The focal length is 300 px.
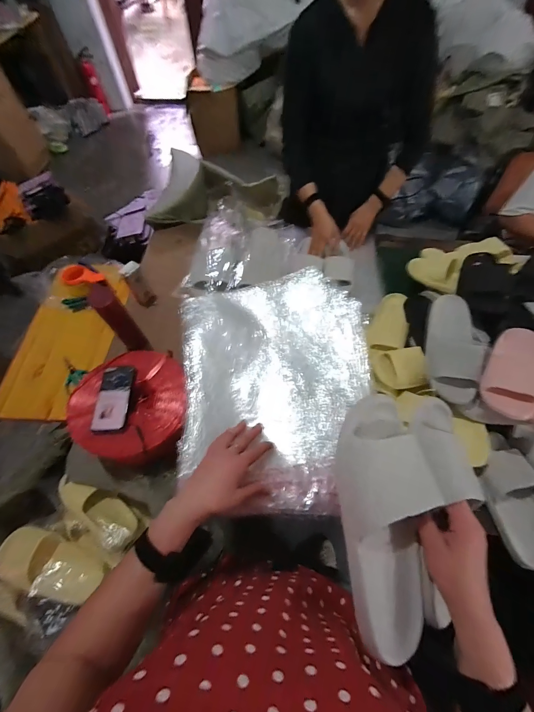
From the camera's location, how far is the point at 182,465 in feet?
1.61

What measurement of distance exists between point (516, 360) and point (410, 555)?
0.56 metres

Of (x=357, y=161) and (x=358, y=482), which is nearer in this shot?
(x=358, y=482)

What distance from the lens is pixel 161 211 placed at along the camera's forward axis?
129.1 centimetres

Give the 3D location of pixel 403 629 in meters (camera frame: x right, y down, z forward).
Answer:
(0.156, 0.313, 0.337)

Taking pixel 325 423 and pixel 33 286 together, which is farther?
pixel 33 286

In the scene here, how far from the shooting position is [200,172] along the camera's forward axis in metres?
1.30

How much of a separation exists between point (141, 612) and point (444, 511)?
0.39m

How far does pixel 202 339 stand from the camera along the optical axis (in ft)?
1.94

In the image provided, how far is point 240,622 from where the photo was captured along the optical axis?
0.28 m

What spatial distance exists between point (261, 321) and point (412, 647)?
52.3cm

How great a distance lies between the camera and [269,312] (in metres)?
0.62

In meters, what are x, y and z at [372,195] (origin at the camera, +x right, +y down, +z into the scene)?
(0.374, -0.566, 1.043)

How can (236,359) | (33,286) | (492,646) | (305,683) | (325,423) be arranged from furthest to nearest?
(33,286)
(236,359)
(325,423)
(492,646)
(305,683)

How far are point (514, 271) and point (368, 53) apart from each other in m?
0.73

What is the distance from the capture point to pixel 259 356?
0.59 metres

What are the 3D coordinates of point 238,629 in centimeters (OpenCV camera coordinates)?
(-2.6, 24.9, 26.9)

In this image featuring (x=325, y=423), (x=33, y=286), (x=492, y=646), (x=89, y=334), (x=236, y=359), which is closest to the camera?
(x=492, y=646)

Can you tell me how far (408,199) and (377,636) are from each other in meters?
2.71

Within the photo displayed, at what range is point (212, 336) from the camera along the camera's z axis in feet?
1.95

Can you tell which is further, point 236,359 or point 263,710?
point 236,359

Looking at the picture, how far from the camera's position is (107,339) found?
939mm

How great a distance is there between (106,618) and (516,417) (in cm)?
80.9
